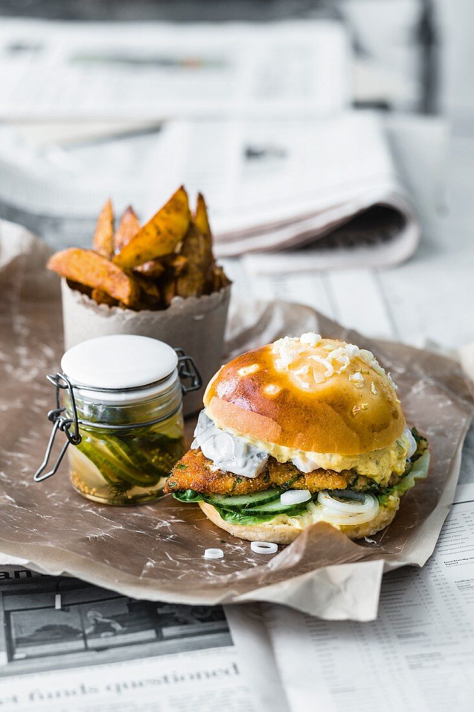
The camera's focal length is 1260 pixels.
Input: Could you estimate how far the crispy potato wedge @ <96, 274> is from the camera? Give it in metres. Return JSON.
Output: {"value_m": 0.73}
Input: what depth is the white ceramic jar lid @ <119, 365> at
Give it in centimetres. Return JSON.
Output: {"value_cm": 68}
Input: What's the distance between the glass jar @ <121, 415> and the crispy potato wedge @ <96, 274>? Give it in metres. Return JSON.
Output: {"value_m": 0.10}
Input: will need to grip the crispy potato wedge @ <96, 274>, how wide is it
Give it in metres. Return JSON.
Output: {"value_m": 0.02}
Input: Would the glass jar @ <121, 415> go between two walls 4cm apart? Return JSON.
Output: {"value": false}
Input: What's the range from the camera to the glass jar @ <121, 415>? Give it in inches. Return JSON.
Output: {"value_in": 27}
